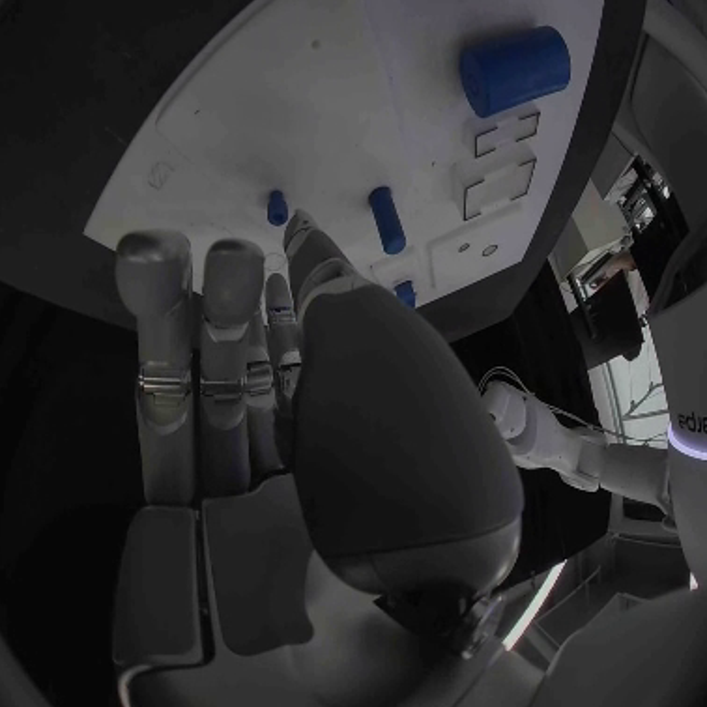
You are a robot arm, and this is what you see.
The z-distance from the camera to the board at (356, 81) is 8.9 cm.
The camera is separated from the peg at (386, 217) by 15.0 cm.
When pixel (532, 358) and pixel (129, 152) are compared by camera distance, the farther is pixel (532, 358).
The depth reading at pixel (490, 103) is 9.2 cm.
